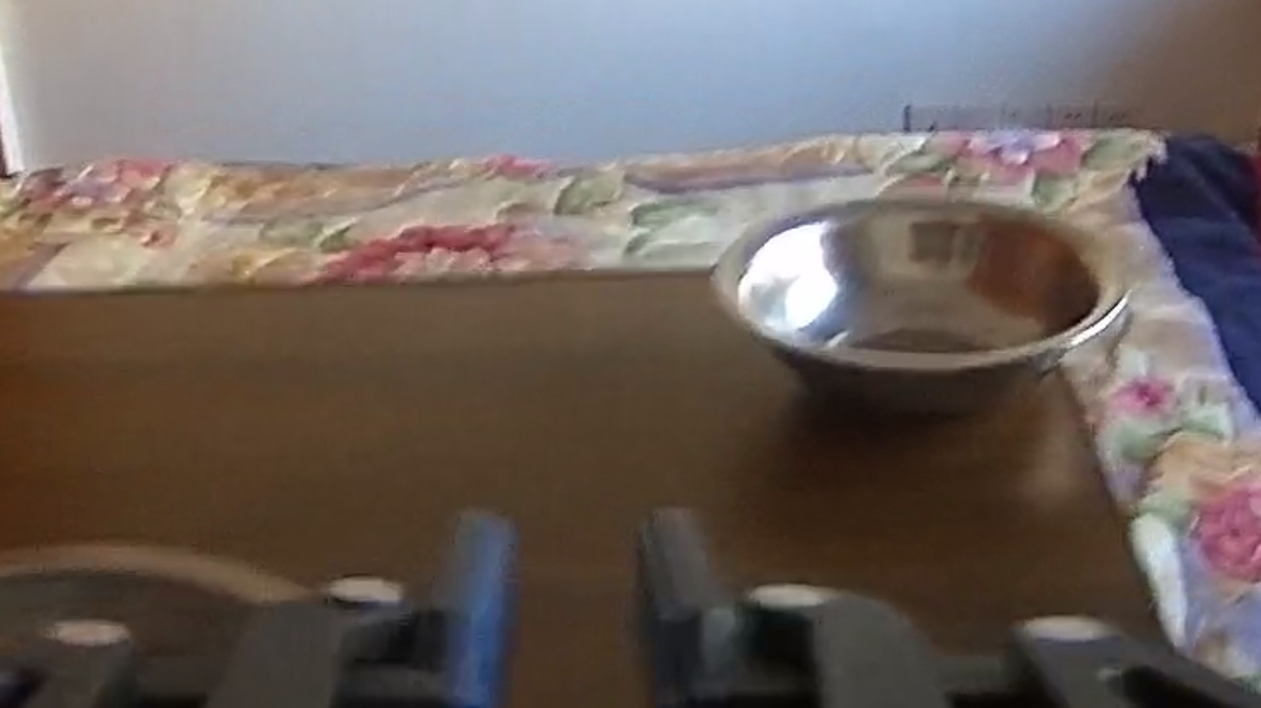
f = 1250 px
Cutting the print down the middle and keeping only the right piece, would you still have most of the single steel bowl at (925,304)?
yes

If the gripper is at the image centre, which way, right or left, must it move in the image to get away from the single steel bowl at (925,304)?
left

